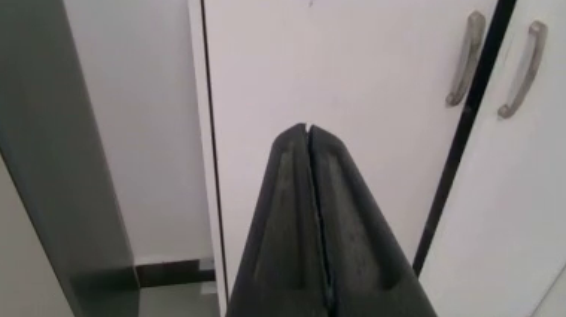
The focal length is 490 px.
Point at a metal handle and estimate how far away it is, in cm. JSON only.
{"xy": [475, 20], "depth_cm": 39.5}
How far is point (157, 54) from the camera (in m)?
0.68
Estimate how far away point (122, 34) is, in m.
0.65
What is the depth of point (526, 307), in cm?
74.5
